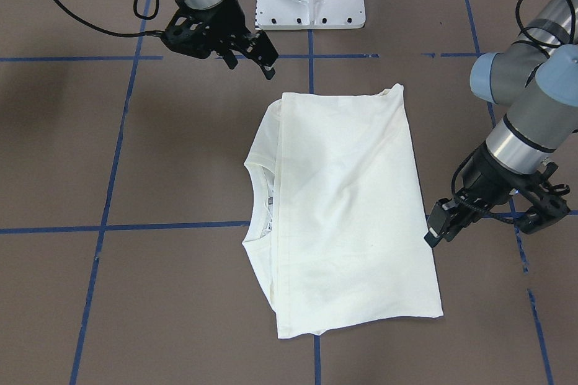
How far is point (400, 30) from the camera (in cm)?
104.6
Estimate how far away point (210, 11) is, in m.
0.654
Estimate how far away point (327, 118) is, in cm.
90.8
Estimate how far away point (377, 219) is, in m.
0.833
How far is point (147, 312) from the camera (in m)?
0.752
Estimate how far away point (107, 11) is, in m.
1.022
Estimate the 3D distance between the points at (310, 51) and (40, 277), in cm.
70.5
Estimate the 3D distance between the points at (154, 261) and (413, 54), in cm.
71.4
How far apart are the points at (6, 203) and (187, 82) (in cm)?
41.7
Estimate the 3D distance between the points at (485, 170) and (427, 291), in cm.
30.7
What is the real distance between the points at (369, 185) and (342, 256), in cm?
15.4
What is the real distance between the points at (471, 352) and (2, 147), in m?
0.989
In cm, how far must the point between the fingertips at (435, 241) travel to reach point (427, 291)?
14.7
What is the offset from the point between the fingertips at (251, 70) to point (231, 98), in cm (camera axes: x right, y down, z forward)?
-7.4, 3.1, 13.3
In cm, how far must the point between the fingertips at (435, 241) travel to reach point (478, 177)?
15.8
